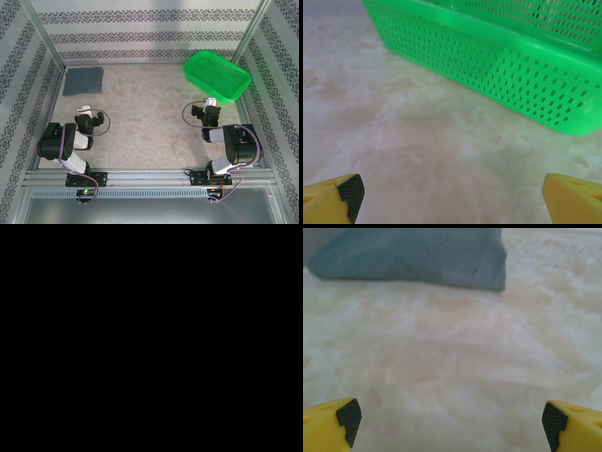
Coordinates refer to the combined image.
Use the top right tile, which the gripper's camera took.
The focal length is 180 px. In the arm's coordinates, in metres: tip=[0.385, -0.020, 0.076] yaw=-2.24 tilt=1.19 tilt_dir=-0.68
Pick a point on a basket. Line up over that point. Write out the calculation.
Basket: pixel (499, 70)
Going straight down, the gripper lands at: (452, 216)
Offset right in the picture ≈ 0.042 m
Offset up in the picture ≈ 0.105 m
Picture right, in the arm's axes = (cos(yaw), sin(yaw)) = (cos(-2.24), sin(-2.24)) = (-0.620, -0.784)
Picture up, in the arm's axes = (-sin(yaw), cos(yaw)) = (0.784, -0.620)
Move = offset right * picture right + offset up * picture up = 0.042 * (-0.620, -0.784) + 0.105 * (0.784, -0.620) = (0.056, -0.098) m
Target = tip + move = (0.385, -0.020) + (0.056, -0.098) = (0.441, -0.118) m
Length of the move = sqrt(0.056^2 + (-0.098)^2) = 0.113 m
Lined up already (within 0.02 m)? 0.113 >= 0.02, so no
